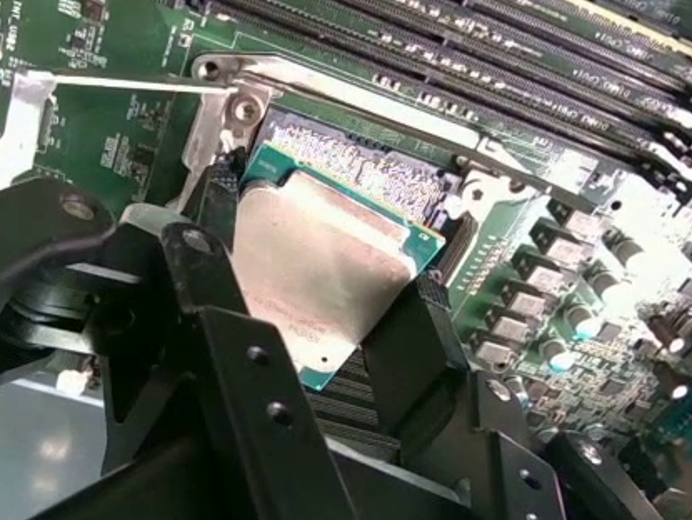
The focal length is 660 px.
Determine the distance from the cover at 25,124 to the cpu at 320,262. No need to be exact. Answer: 7 cm.
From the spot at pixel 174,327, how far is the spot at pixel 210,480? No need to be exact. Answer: 3 cm.
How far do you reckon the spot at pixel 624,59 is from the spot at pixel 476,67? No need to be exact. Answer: 4 cm.
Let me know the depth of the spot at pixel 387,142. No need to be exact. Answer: 19 cm.
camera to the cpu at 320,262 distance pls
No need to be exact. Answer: 14 cm.
